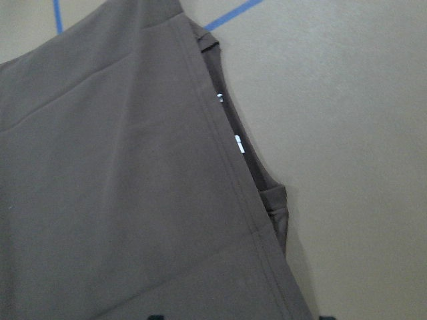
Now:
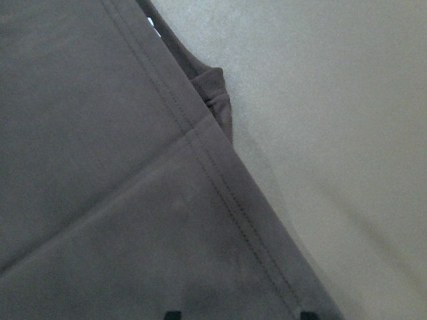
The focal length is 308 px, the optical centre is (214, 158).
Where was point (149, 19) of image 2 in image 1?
[236, 136]
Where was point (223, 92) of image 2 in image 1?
[284, 207]
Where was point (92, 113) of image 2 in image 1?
[193, 204]
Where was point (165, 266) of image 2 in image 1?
out of view
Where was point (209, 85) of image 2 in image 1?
[274, 200]
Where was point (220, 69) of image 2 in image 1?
[285, 188]
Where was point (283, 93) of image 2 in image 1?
[329, 215]
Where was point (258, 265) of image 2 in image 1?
out of view
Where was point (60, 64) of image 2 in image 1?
[176, 163]
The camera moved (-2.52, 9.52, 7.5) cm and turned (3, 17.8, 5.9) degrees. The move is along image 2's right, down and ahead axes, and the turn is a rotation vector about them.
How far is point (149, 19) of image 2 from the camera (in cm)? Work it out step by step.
Same point in image 1: (236, 136)
Lens distortion: small
With the camera's turn undone = (236, 136) rotated by (-3, -17.8, -5.9) degrees = (137, 155)
Disparity in y = 155 - 19 = 136 px
Pixels from centre = 155 - 158 = -3 px
Depth = (focal length * move down - pixels from centre * move ahead) / disparity = (308 * 9.52 - (-3) * 7.5) / 136 = (2932.16 - (-22.5)) / 136 = 2954.66 / 136 = 21.7 cm
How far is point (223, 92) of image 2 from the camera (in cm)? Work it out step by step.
Same point in image 1: (284, 207)
Lens distortion: small
With the camera's turn undone = (284, 207) rotated by (-3, -17.8, -5.9) degrees = (193, 220)
Disparity in y = 220 - 92 = 128 px
Pixels from centre = 220 - 158 = 62 px
Depth = (focal length * move down - pixels from centre * move ahead) / disparity = (308 * 9.52 - 62 * 7.5) / 128 = (2932.16 - 465) / 128 = 2467.16 / 128 = 19.3 cm
